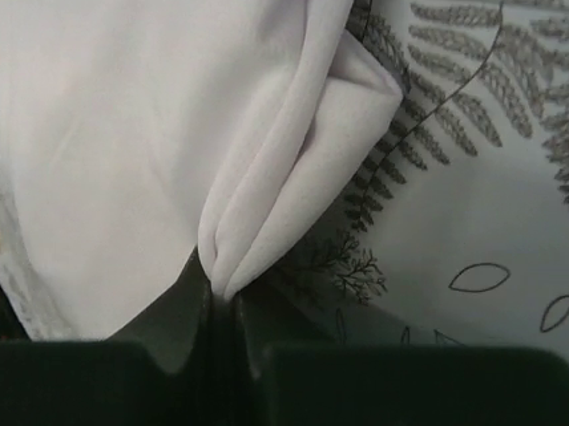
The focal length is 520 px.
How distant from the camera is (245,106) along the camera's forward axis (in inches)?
4.28

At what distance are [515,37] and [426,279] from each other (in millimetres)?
48

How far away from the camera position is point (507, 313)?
96 millimetres

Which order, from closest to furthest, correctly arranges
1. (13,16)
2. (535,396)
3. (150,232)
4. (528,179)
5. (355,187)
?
(535,396) < (528,179) < (355,187) < (150,232) < (13,16)

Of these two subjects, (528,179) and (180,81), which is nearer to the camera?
(528,179)

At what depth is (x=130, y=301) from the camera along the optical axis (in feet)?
0.550

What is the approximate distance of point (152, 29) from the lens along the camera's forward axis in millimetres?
130

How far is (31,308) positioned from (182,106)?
0.358 metres

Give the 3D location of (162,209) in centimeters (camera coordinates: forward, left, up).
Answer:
(14.6, 3.5, 0.1)

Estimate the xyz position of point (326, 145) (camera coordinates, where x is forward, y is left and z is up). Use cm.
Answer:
(9.9, -0.8, 1.3)

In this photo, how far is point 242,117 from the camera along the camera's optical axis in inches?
4.33

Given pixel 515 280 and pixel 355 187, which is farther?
pixel 355 187

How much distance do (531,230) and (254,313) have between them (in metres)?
0.048

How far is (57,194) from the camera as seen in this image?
18.2 cm

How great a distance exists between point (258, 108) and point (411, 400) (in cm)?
8.0

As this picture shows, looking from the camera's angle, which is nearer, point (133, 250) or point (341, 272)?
point (341, 272)

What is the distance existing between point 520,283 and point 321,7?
0.194 ft

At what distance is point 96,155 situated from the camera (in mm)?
163

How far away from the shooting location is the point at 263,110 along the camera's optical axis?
10.4 centimetres

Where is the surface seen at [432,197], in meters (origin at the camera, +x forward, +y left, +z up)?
(0.101, -0.027, 0.003)

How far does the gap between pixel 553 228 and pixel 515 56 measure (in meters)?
0.028

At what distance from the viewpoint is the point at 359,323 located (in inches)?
4.92

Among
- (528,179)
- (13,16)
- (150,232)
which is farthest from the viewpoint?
(13,16)
